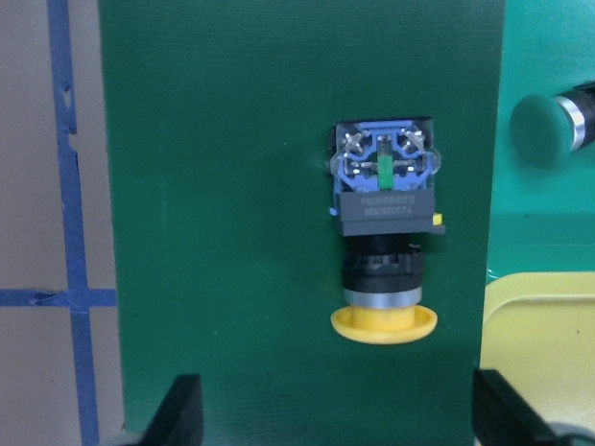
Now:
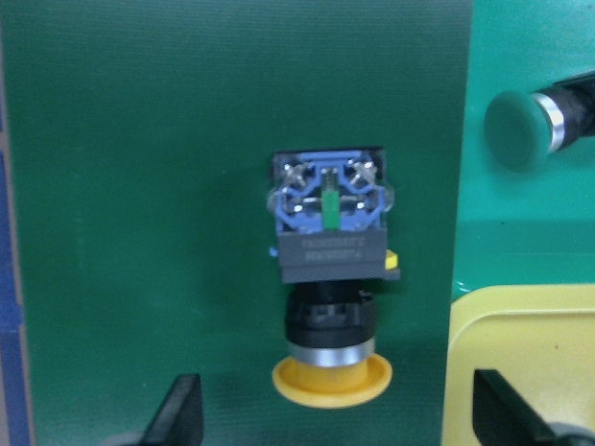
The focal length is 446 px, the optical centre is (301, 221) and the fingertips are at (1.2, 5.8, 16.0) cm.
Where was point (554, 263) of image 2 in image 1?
[575, 253]
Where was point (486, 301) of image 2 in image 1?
[513, 286]
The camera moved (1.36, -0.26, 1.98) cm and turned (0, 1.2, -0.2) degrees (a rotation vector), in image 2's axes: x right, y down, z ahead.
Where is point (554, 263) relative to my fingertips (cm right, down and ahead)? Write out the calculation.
Same point in image 1: (575, 253)
Lens distortion: small
With the camera's turn undone = (575, 253) rotated by (0, -1.2, 0.2) degrees = (562, 254)
Parallax in y = 254 − 263 = -9 px, too small to triangulate
Estimated depth ≈ 23.5 cm
Right of the camera = (x − centre x) × depth / focal length = (554 − 301) × 23.5 / 446 = 13.3 cm
Down from the camera = (y − centre y) × depth / focal length = (263 − 221) × 23.5 / 446 = 2.2 cm
Offset = (right, down, depth) − fingertips = (13.3, 2.2, 23.5) − (1.2, 5.8, 16.0) = (12.1, -3.6, 7.5) cm
Between the fingers? no
